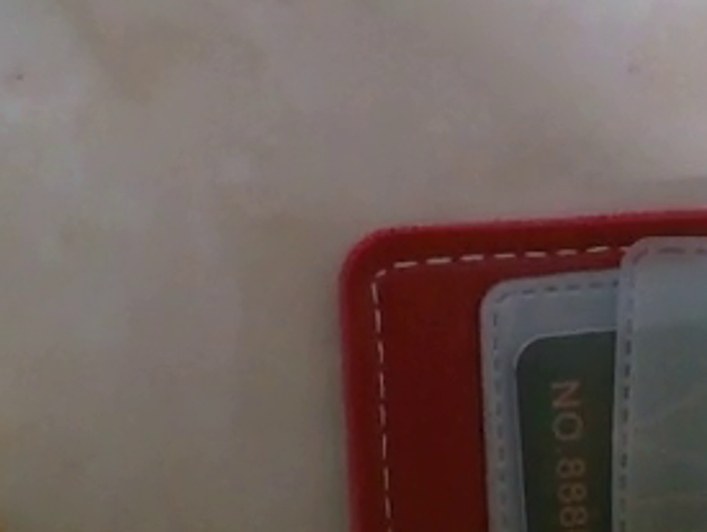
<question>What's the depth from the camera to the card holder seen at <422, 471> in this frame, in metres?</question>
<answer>Approx. 0.096 metres.</answer>
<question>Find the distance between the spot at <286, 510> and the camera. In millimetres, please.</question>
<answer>Approx. 99 millimetres.</answer>
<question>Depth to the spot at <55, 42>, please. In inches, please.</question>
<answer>Approx. 3.5 inches.</answer>
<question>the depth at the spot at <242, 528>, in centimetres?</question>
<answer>Approx. 9.9 centimetres.</answer>
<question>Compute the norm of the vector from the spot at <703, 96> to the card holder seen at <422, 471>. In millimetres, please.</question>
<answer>Approx. 44 millimetres.</answer>
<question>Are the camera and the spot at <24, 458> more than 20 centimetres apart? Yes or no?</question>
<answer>No.</answer>
